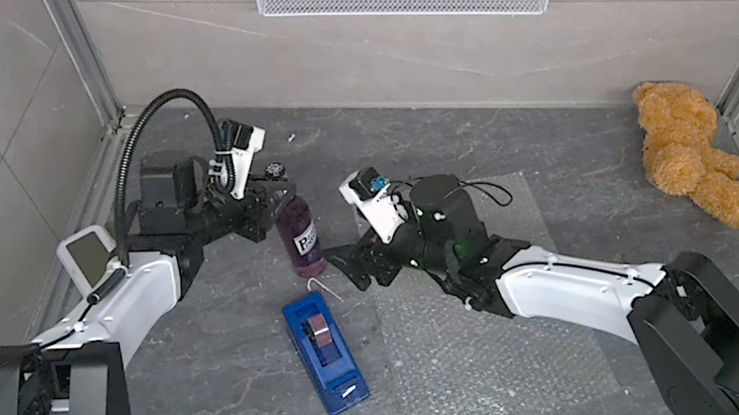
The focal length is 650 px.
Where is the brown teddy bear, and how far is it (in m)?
(684, 163), 0.949 m
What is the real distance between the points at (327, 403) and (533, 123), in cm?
63.8
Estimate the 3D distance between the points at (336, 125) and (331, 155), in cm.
6.9
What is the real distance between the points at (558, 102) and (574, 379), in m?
0.569
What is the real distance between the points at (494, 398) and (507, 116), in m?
0.547
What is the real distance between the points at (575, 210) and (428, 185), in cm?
43.3
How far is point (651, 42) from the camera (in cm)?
115.5
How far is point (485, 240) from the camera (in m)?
0.754
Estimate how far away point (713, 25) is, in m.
1.135
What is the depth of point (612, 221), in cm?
107.6
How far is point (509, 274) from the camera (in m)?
0.674
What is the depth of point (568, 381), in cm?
89.0
